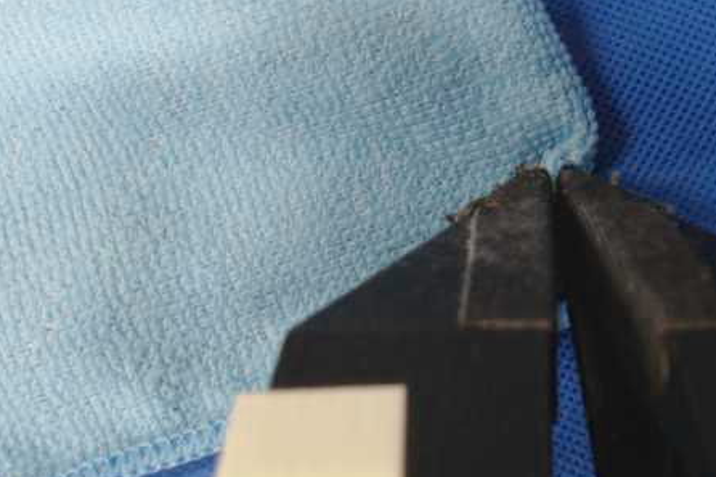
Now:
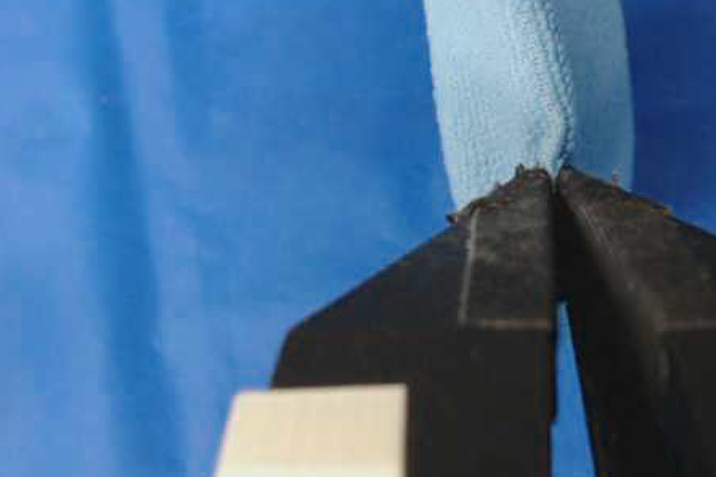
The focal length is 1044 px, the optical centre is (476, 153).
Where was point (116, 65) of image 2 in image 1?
out of view
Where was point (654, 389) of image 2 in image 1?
on the gripper
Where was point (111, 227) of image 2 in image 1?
out of view
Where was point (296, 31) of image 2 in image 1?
out of view
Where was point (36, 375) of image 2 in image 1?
out of view
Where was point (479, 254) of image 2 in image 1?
on the gripper
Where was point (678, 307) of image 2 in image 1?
on the gripper
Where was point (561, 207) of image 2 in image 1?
on the gripper
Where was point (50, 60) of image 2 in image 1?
out of view
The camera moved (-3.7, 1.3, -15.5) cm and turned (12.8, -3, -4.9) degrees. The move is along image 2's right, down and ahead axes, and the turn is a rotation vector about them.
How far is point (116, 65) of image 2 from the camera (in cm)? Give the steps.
Same point in image 1: out of view, so can't triangulate
Depth by eye ≈ 36.1 cm
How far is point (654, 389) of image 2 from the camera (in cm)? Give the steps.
Same point in image 1: it moves with the camera, so can't triangulate
Depth by eye ≈ 10.1 cm
